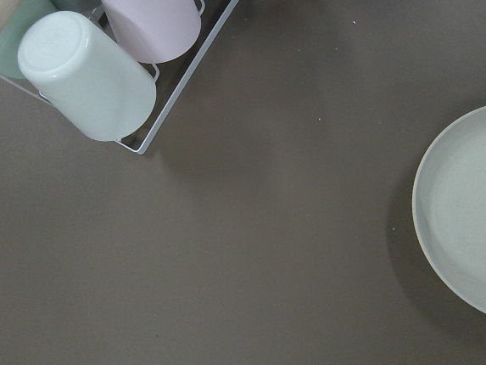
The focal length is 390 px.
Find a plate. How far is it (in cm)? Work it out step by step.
Position in the image: (468, 180)
Endpoints: (467, 114), (467, 301)
Apparent size = 301 − 114 = 187 px
True size ≈ 16.9 cm
Depth = focal length × true size / apparent size = 390 × 16.9 / 187 = 35.2 cm
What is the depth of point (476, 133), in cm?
38.0
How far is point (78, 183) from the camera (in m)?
0.417
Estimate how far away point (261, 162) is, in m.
0.403
